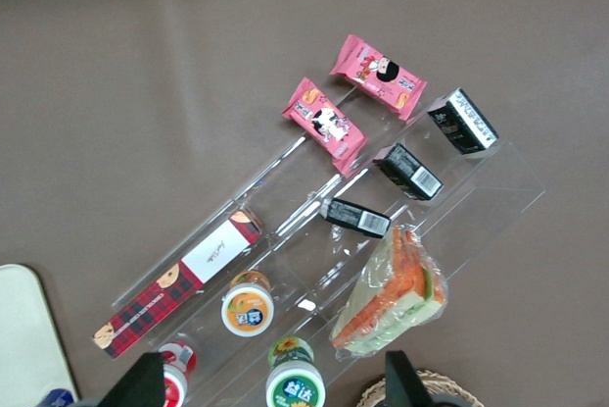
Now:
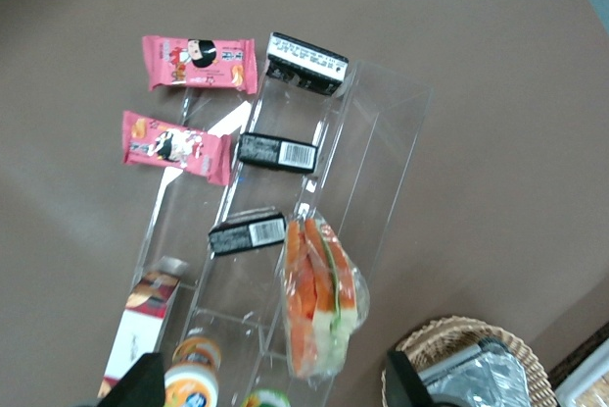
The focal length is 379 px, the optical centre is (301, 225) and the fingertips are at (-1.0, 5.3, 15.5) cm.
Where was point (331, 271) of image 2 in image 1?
[426, 271]
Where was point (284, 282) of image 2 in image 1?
[375, 265]
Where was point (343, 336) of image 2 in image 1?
[403, 326]
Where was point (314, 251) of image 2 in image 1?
[417, 252]
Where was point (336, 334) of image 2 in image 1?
[401, 321]
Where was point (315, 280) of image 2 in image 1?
[415, 271]
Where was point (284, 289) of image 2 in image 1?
[374, 270]
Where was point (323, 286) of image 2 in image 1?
[420, 278]
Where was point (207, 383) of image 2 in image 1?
[269, 308]
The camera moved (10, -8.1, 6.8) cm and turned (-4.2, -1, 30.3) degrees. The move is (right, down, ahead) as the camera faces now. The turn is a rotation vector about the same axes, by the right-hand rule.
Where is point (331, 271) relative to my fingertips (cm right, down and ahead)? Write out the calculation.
Match in image 1: (426, 271)
Lens distortion: small
Without the rotation = (426, 271) rotated by (4.2, 1, -30.3) degrees = (432, 173)
Disparity in x = 432 − 331 = 101 px
Pixels from centre = 432 − 301 = 131 px
Depth = (focal length × move right − pixels from centre × move ahead) ÷ disparity = (379 × 10 − 131 × 6.8) ÷ 101 = (3790 − 890.8) ÷ 101 = 2899.2 ÷ 101 = 28.7 cm
Right of the camera = (x − centre x) × depth ÷ focal length = (331 − 301) × 28.7 ÷ 379 = 2.3 cm
Down from the camera = (y − centre y) × depth ÷ focal length = (271 − 225) × 28.7 ÷ 379 = 3.5 cm
From the fingertips = (right, down, depth) − fingertips = (2.3, 3.5, 28.7) − (-1.0, 5.3, 15.5) = (3.3, -1.8, 13.2) cm
Between the fingers? no
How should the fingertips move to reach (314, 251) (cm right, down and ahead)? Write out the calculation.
Match in image 1: (417, 252)
Lens distortion: small
Without the rotation = (417, 252) rotated by (4.2, 1, -30.3) degrees = (415, 161)
Disparity in x = 415 − 314 = 101 px
Pixels from centre = 415 − 301 = 114 px
Depth = (focal length × move right − pixels from centre × move ahead) ÷ disparity = (379 × 10 − 114 × 6.8) ÷ 101 = (3790 − 775.2) ÷ 101 = 3014.8 ÷ 101 = 29.8 cm
Right of the camera = (x − centre x) × depth ÷ focal length = (314 − 301) × 29.8 ÷ 379 = 1.0 cm
Down from the camera = (y − centre y) × depth ÷ focal length = (251 − 225) × 29.8 ÷ 379 = 2.0 cm
From the fingertips = (right, down, depth) − fingertips = (1.0, 2.0, 29.8) − (-1.0, 5.3, 15.5) = (2.0, -3.3, 14.3) cm
Between the fingers? no
